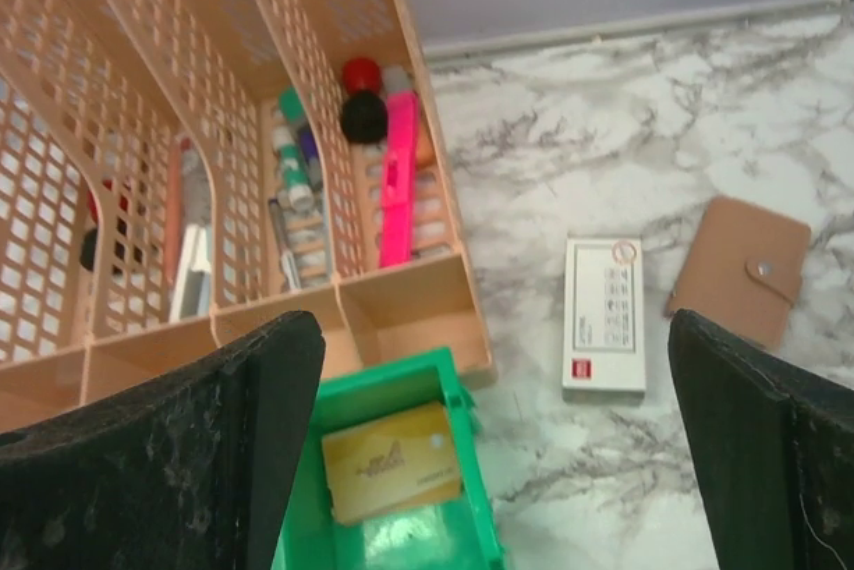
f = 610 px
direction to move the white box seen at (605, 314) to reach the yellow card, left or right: left
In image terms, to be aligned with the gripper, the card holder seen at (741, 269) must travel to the left.
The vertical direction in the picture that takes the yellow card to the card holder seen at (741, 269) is up.
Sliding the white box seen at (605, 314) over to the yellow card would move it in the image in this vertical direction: down.
